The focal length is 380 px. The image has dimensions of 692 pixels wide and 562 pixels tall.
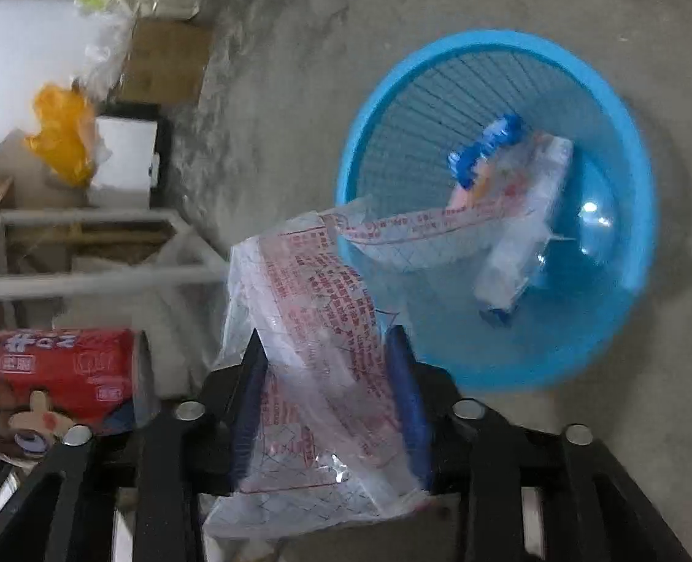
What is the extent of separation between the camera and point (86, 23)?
121.4 cm

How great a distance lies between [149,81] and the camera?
97.6 centimetres

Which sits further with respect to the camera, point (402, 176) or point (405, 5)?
point (405, 5)

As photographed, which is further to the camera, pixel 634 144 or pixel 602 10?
pixel 602 10

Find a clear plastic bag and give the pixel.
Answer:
(319, 335)

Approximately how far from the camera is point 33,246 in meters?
1.24

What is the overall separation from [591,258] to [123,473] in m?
0.38

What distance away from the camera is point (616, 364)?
13.81 inches

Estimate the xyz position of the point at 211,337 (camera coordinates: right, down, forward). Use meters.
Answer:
(-0.369, 0.161, 1.001)

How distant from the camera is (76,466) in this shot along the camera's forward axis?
54 mm

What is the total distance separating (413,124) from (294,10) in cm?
62.7

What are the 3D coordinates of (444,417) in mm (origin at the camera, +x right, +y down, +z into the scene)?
(22, 31, 80)

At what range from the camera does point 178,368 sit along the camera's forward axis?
1.21 m

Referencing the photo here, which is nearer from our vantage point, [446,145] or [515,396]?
[446,145]

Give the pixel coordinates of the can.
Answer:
(55, 372)

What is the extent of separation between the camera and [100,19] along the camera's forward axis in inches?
49.38

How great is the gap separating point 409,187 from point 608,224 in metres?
0.20

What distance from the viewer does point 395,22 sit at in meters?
0.51

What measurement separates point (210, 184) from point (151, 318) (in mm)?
510
